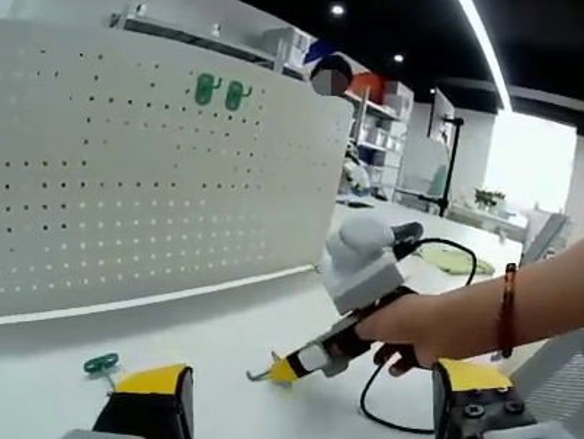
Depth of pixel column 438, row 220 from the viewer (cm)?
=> 169.7 cm
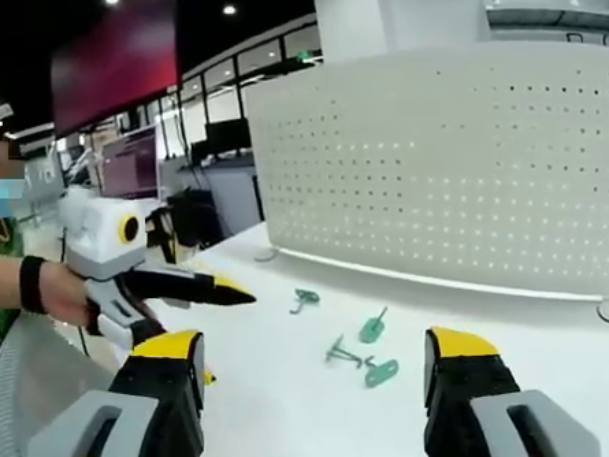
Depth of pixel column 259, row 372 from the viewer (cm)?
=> 33.3 cm
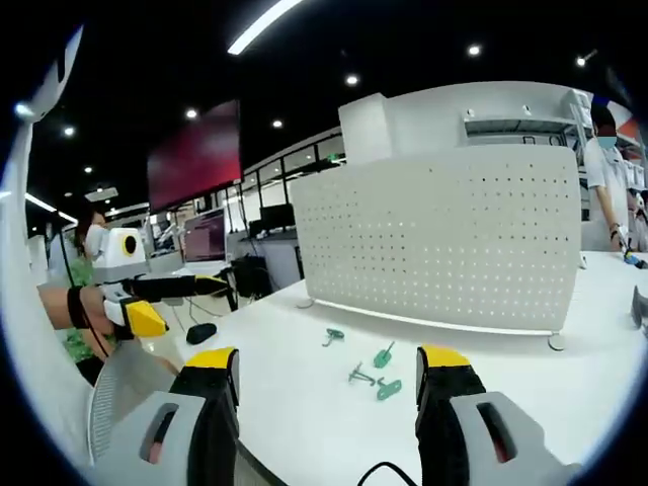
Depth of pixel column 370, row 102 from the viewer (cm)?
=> 236.8 cm
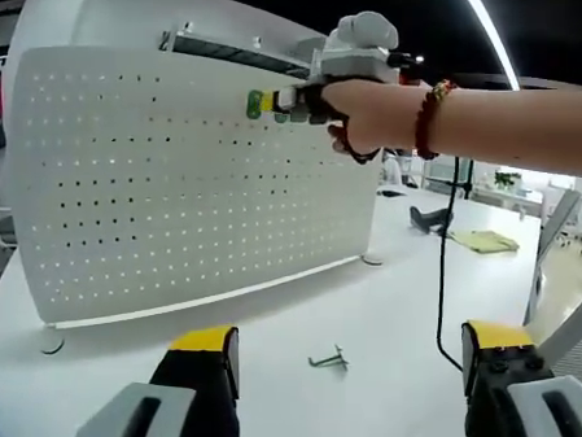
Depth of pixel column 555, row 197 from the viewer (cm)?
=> 339.9 cm
